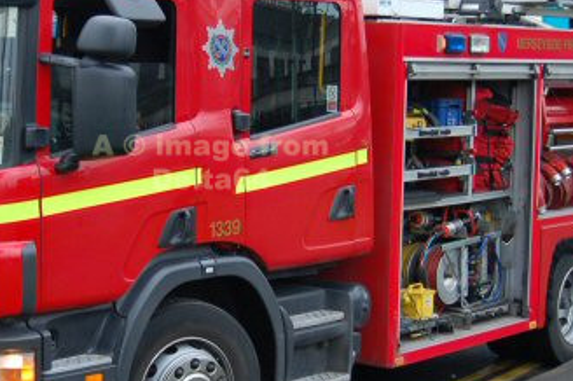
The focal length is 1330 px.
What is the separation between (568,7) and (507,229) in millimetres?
1983

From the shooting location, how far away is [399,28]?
8.21 m

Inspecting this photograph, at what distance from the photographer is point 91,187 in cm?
641

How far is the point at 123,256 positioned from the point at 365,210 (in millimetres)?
1965

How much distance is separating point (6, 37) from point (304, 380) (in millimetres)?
2846

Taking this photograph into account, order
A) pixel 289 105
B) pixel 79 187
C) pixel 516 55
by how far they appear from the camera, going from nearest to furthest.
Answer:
pixel 79 187 → pixel 289 105 → pixel 516 55

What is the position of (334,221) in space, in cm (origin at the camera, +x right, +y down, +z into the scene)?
(28, 18, 784)

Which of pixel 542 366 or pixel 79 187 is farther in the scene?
pixel 542 366

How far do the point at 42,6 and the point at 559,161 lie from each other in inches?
206

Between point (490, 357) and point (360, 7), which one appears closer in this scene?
point (360, 7)

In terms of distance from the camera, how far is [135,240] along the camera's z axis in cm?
667

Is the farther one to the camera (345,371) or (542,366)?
(542,366)

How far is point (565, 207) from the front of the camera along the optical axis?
404 inches

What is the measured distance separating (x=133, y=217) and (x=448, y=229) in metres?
3.00

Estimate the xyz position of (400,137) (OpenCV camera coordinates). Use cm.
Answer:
(70, -33, 826)

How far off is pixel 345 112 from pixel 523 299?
259 centimetres

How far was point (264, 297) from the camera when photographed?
735cm

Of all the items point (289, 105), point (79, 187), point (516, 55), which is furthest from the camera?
point (516, 55)

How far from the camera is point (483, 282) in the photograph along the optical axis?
31.3 ft

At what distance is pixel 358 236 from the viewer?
8.05 m

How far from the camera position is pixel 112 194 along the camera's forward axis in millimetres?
6519

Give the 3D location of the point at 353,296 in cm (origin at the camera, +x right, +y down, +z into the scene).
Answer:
(40, 63, 803)

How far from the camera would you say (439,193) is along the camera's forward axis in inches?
358
